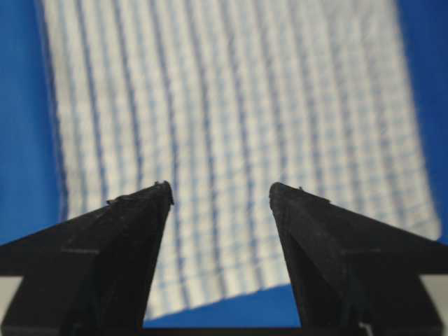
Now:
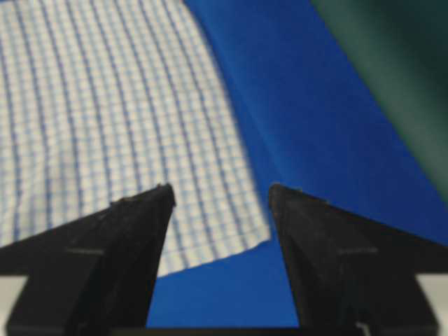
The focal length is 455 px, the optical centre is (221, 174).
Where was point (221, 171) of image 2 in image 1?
[381, 140]
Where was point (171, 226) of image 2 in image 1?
hidden
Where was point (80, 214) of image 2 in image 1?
[213, 192]
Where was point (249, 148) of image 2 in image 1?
[417, 109]
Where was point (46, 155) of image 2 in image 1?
[168, 109]
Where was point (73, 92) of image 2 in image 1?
[195, 17]
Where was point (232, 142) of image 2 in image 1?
[397, 100]
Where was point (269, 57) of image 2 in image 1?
out of view
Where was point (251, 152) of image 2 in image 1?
[420, 115]
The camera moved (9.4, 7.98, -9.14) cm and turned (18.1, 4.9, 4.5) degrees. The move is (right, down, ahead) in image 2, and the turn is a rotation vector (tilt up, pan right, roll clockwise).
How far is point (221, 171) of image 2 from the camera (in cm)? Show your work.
Match in image 1: (381, 140)
Lens distortion: small
With the camera's turn undone = (381, 140) rotated by (-18.1, -4.9, -4.5) degrees = (344, 274)
Parallax in x = 344 - 221 = 123 px
Pixels from centre = 344 - 221 = 123 px
Depth = (focal length * move right - pixels from centre * move ahead) / parallax = (455 * 9.4 - 123 * (-9.14)) / 123 = (4277 - (-1124.22)) / 123 = 5401.22 / 123 = 43.9 cm
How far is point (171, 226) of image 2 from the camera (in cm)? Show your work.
Match in image 1: hidden, so can't triangulate
Depth by eye ≈ 40.2 cm
